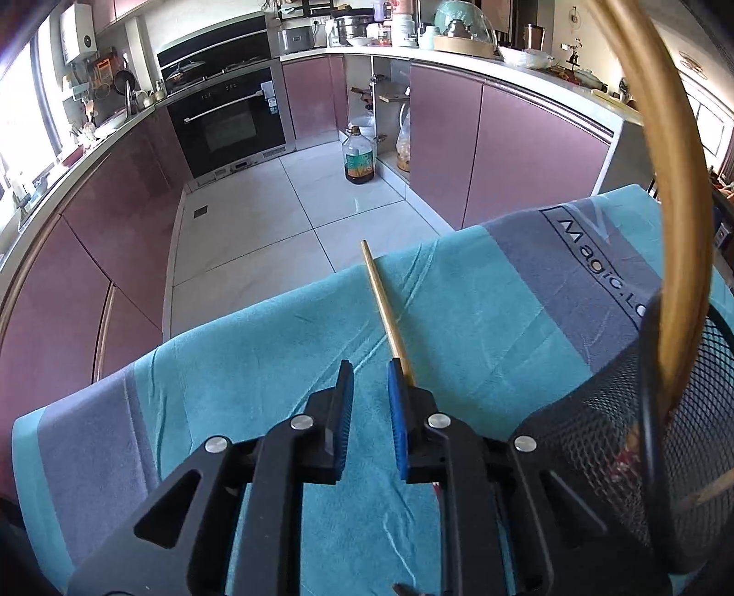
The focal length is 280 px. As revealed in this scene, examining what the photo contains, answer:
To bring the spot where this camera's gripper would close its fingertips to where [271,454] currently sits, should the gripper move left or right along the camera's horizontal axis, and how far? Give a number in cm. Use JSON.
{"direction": "left", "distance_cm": 2.6}

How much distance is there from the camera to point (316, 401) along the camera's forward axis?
92 millimetres

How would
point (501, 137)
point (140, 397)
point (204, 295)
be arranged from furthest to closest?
point (204, 295), point (501, 137), point (140, 397)

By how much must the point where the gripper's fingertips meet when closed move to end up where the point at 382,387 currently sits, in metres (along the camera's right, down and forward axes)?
(0.007, 0.011, 0.006)

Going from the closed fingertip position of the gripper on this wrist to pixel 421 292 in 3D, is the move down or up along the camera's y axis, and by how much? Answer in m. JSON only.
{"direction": "up", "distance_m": 0.036}

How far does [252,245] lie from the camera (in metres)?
1.321

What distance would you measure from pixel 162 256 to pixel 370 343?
144.6 cm

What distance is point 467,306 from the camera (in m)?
0.159

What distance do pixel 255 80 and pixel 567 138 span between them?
1.893m

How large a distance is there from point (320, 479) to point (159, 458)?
0.120 metres

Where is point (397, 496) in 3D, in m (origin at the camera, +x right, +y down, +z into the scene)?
(0.013, 0.092, 0.104)

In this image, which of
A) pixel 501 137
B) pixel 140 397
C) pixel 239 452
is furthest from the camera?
pixel 501 137

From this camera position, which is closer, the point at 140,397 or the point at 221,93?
the point at 140,397

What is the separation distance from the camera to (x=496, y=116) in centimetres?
62.6

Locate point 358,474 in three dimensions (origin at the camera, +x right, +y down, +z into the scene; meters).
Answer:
(-0.005, 0.083, 0.111)

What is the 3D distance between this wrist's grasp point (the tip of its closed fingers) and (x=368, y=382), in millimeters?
12

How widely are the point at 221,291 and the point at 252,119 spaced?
1337 mm

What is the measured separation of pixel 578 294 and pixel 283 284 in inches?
43.89

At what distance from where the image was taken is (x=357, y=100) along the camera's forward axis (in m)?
1.509

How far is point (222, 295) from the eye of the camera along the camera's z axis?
3.732ft

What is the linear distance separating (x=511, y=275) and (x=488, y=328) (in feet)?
0.151

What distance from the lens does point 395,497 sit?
104mm

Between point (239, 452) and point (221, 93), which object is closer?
point (239, 452)

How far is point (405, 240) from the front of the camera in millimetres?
1269

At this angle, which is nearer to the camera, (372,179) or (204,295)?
(204,295)

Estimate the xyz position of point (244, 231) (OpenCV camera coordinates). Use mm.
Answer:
(-674, -346, 1399)

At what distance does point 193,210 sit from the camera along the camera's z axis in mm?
1598
